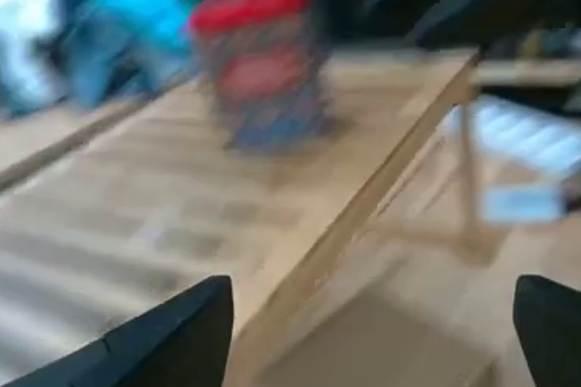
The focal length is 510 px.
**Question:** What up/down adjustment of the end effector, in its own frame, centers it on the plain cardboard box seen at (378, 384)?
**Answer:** Down 14.0 centimetres

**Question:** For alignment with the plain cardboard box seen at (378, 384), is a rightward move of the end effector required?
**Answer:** Yep

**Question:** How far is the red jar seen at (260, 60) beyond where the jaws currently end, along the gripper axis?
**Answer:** 19.1 centimetres

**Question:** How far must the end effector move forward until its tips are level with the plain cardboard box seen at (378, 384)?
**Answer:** 15.1 centimetres

